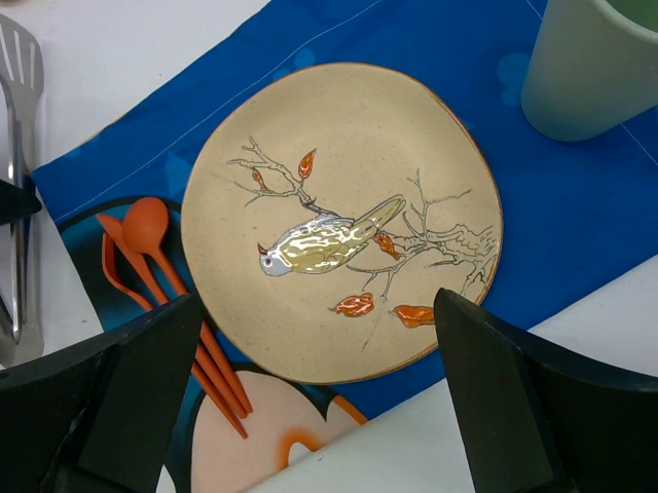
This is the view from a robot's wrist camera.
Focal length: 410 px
**Question:** Where the pale green cup near x=592, y=72 currently is, that's where the beige bird-painted plate near x=341, y=200 should go; what's the move in the camera's left/right, up/down and forward/back directions?
a. right 10.2 centimetres, up 4.2 centimetres, back 10.1 centimetres b. left 10.2 centimetres, down 4.2 centimetres, back 10.1 centimetres c. right 10.2 centimetres, down 4.2 centimetres, back 10.1 centimetres d. left 10.2 centimetres, up 4.2 centimetres, back 10.1 centimetres
**Answer:** a

**Question:** Does the beige bird-painted plate near x=341, y=200 have a width smaller than 50 centimetres?
a. Yes b. No
**Answer:** a

**Question:** Versus the blue placemat near x=579, y=200, is the pale green cup closer or farther in camera depth?
a. farther b. closer
**Answer:** b

**Question:** To put the blue placemat near x=579, y=200 where the beige bird-painted plate near x=341, y=200 is, should it go right or left in the photo?
a. left b. right
**Answer:** a

**Question:** The pale green cup stays where it is. Does the blue placemat near x=579, y=200 need to move up or down in the image to get there?
a. down b. up
**Answer:** b

